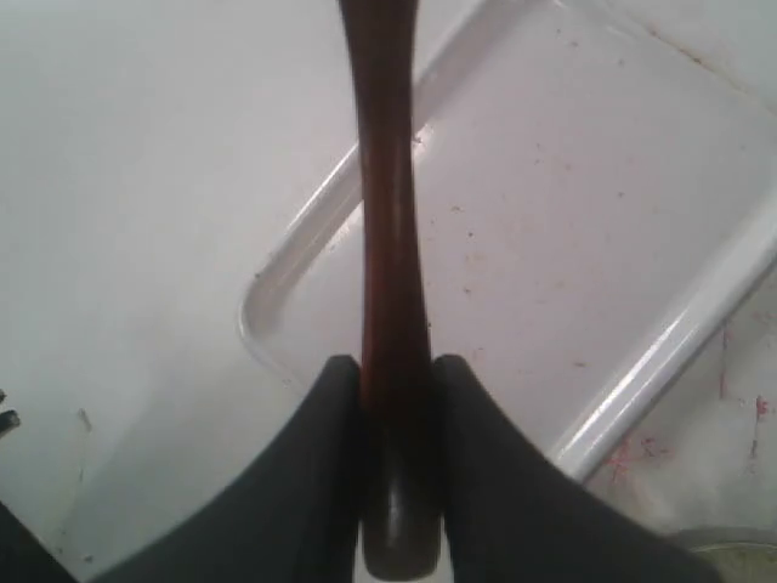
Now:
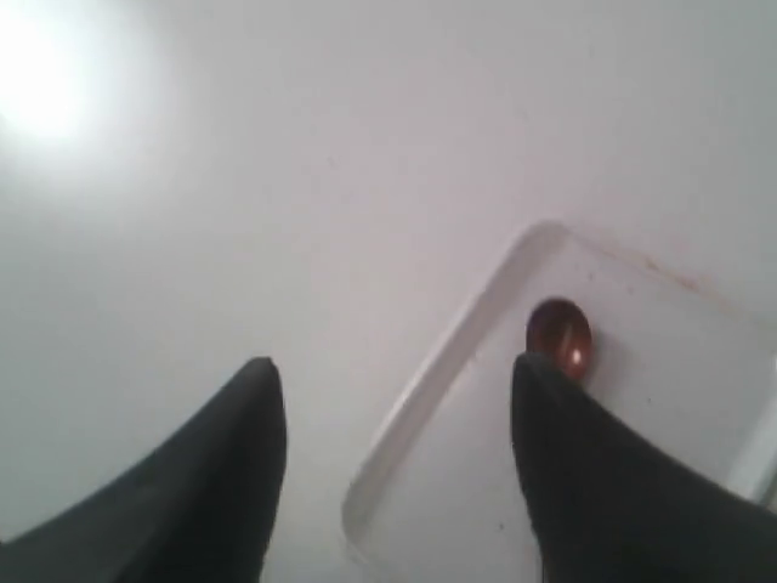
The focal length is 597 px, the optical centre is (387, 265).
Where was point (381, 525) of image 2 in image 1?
[289, 321]
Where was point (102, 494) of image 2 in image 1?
on the gripper
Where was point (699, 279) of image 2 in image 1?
[708, 54]
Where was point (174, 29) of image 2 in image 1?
out of view
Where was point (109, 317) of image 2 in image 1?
out of view
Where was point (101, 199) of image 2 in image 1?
out of view
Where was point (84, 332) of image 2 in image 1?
out of view
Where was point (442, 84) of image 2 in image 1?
out of view
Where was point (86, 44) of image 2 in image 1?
out of view
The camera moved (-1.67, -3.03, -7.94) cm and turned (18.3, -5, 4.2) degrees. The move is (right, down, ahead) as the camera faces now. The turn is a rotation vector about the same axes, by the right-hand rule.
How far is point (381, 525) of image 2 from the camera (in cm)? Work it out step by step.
Match in image 1: (289, 321)
Lens distortion: small
Corrected for the turn = (289, 321) rotated by (-18.3, 5, -4.2) degrees = (348, 531)
Disparity in x = 348 − 381 = -33 px
Pixels from centre = 348 − 387 = -39 px
Depth = (focal length × move right − pixels from centre × move ahead) / disparity = (597 × (-1.67) − (-39) × (-7.94)) / (-33) = (-996.99 − 309.66) / (-33) = -1306.65 / (-33) = 39.6 cm
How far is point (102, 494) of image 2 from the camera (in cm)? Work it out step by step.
Match in image 1: it moves with the camera, so can't triangulate
Estimated depth ≈ 7.4 cm
